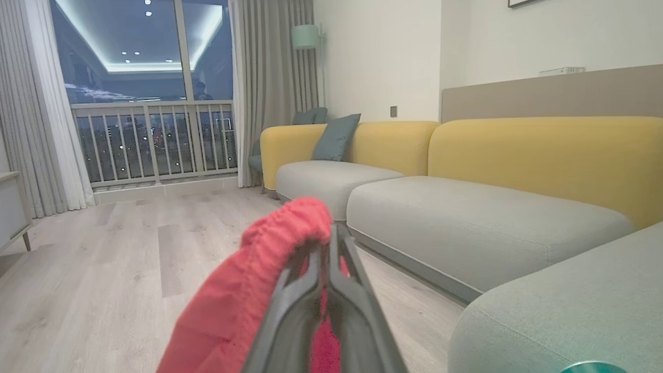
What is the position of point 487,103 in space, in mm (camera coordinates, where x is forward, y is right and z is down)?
(2141, 979, -524)

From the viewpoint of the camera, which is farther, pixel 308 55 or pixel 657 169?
pixel 308 55

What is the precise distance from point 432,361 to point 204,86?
3.927 meters

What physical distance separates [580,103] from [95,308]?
2.418 metres

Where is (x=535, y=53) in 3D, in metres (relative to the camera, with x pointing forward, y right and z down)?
(2.206, 1.336, -0.873)

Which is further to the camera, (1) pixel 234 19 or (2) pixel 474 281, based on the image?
(1) pixel 234 19

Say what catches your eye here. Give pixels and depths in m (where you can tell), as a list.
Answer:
- red cloth (225, 342)
- yellow-backed sofa (557, 155): 1.485 m
- grey seat cushion (619, 301): 0.599 m

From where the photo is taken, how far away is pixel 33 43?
283.8 cm

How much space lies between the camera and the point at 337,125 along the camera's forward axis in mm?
3137

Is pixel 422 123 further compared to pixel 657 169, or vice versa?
pixel 422 123

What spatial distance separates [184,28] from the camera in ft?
12.627

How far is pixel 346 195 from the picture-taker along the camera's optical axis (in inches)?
81.21

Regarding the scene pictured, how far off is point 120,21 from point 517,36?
3.735m

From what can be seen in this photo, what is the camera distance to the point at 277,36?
4.037 m

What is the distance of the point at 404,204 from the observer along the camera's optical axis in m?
1.552

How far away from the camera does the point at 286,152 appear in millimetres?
3215

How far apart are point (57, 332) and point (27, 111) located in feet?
8.336

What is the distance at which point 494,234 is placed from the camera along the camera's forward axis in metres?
1.128
